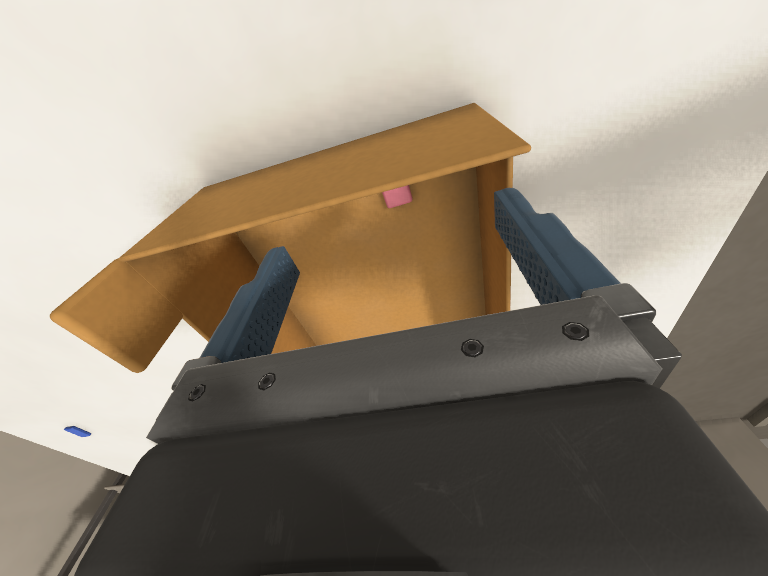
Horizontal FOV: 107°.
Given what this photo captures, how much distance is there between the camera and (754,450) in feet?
6.68

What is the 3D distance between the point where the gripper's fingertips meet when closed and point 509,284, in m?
0.13

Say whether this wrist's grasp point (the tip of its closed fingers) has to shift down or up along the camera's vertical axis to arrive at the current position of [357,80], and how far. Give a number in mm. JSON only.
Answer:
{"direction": "up", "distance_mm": 133}

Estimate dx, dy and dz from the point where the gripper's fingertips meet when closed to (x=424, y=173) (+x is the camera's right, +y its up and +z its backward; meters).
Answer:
(0.020, 0.033, 0.002)

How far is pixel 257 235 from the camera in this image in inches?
12.08

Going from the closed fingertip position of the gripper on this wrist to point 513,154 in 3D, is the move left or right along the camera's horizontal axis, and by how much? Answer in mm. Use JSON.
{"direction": "right", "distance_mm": 63}

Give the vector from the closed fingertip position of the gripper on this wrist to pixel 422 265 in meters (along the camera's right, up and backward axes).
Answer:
(0.044, -0.001, -0.180)

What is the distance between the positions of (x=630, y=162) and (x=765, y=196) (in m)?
1.40

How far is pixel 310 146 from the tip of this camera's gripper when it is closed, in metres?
0.15

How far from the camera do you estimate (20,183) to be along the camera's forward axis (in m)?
0.28

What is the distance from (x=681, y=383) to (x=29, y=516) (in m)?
3.61

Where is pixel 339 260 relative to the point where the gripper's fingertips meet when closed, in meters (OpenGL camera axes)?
(-0.053, 0.004, -0.176)

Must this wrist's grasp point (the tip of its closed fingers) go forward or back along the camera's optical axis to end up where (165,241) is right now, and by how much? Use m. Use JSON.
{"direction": "forward", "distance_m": 0.034}

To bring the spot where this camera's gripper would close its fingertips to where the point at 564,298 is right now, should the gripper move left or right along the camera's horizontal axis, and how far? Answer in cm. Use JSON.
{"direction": "right", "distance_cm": 5.1}

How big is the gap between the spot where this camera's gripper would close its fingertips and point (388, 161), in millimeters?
59

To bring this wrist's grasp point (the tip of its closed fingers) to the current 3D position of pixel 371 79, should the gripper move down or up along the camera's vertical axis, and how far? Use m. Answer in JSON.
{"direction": "up", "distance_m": 0.133}

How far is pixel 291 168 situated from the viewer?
0.23 metres

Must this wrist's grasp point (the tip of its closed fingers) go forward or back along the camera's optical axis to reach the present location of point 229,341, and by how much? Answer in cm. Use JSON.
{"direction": "back", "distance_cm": 4.5}

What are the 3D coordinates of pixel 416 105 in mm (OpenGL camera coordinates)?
(26, 148, -231)

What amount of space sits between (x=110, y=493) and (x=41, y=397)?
1.28m
